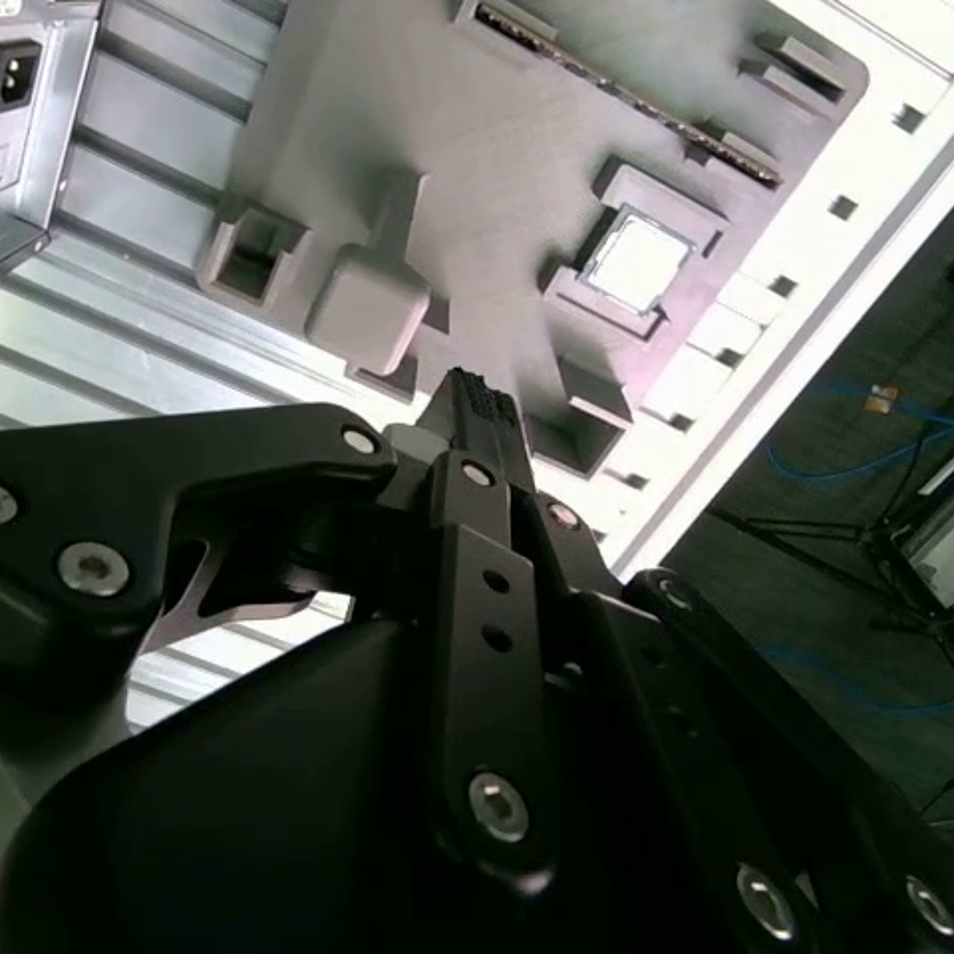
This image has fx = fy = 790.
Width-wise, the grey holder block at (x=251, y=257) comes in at 3.5 centimetres.
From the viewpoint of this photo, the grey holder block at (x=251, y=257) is 34.3 centimetres away.
